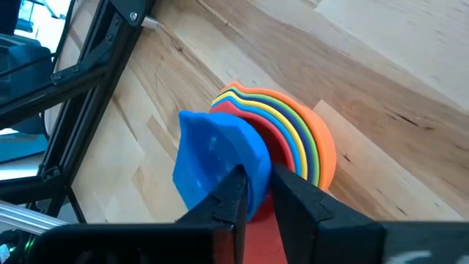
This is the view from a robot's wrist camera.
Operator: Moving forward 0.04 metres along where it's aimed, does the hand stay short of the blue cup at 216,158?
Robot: No
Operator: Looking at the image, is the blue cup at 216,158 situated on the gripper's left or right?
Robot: Left, that's it.
